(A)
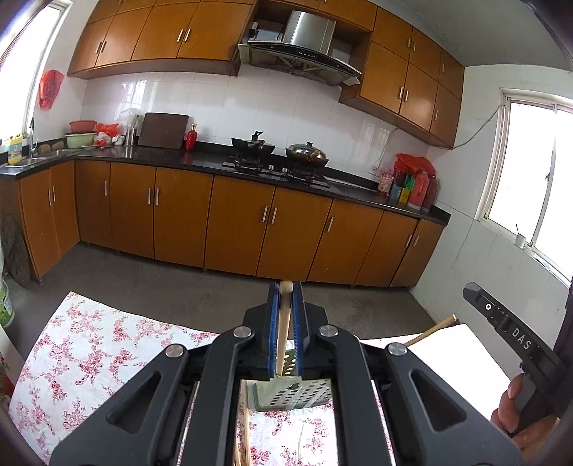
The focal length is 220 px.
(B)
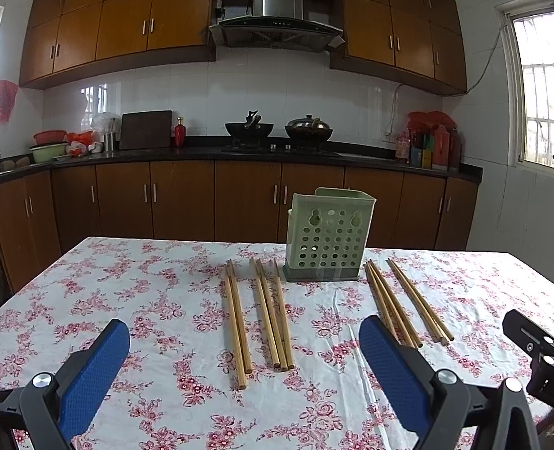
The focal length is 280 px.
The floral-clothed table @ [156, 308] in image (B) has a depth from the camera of 0.33 meters.
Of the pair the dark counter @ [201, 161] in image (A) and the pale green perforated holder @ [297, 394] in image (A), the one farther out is the dark counter.
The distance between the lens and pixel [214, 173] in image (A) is 1.20 meters.
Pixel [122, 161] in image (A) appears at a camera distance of 1.06 meters.
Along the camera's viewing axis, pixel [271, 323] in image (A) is 0.08 meters out.
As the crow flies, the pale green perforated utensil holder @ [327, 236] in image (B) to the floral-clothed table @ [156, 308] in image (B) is 0.27 meters.
